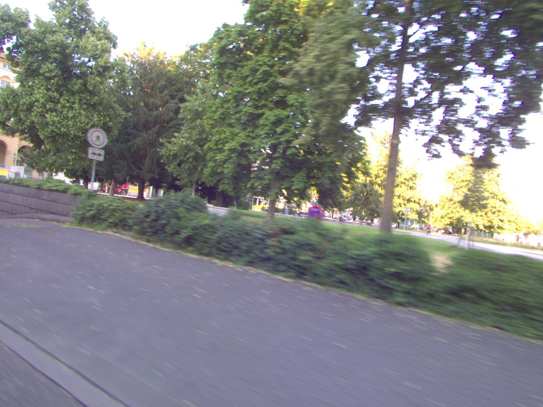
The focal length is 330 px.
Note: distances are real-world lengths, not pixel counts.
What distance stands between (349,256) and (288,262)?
1252mm

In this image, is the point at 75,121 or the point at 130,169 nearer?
the point at 75,121

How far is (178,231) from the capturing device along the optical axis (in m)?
8.48

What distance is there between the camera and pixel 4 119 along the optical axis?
19659 mm

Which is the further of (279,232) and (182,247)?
(182,247)

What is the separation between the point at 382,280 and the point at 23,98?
73.5 feet

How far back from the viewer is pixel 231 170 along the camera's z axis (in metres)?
18.2

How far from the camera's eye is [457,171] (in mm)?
76211

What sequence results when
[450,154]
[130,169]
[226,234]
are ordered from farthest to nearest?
1. [130,169]
2. [450,154]
3. [226,234]

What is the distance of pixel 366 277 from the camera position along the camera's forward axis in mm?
6134

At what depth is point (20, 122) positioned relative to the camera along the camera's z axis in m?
21.4

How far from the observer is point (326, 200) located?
18.2m

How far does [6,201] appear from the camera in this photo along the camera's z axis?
1440 centimetres

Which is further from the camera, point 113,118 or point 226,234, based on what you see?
point 113,118

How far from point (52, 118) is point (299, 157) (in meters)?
14.3

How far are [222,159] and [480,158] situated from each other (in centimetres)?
1288

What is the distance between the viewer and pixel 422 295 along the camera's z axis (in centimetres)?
556

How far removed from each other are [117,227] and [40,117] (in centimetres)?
1404

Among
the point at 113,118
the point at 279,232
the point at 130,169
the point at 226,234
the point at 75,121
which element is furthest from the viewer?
the point at 130,169

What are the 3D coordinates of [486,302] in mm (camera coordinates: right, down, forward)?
(3338, 1475, 5220)

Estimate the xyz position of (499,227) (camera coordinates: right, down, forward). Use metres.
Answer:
(53.71, 5.37, 79.73)

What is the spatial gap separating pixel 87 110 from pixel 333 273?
21.1m

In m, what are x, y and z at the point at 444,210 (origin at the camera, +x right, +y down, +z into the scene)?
(40.55, 1.70, 79.27)
